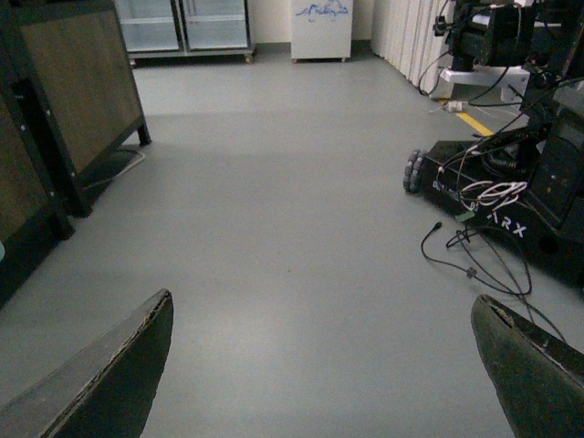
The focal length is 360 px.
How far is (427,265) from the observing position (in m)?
0.97

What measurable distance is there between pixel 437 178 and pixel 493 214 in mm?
209

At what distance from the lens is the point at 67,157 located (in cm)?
115.0

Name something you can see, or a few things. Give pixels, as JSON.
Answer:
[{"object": "dark wooden cabinet", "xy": [73, 100]}]

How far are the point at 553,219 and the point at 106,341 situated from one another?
92.2 cm

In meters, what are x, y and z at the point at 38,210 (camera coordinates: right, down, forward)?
(-0.741, -0.039, 1.053)

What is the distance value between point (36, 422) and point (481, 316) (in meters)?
0.10

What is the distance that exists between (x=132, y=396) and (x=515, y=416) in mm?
87

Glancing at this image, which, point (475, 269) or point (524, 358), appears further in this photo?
point (475, 269)

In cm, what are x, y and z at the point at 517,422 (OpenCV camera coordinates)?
(5.2, 4.5, 8.2)

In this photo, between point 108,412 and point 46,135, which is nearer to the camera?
point 108,412

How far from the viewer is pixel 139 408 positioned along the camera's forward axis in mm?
82

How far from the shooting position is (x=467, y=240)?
104.5 centimetres

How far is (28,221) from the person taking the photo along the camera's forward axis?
40.00 inches

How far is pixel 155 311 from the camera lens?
87 millimetres

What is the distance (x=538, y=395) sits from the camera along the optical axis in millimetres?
76

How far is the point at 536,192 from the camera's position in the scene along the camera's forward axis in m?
0.82

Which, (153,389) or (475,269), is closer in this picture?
(153,389)
